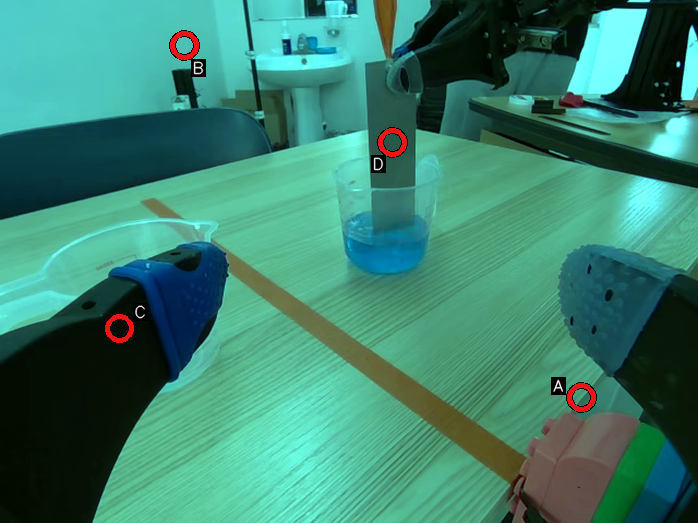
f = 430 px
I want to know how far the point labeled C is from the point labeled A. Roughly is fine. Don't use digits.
eleven inches
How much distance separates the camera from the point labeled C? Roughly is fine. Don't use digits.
three inches
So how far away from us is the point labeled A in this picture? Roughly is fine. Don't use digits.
ten inches
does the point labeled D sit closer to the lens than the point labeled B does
yes
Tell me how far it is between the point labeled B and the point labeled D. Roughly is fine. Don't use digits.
ninety-four inches
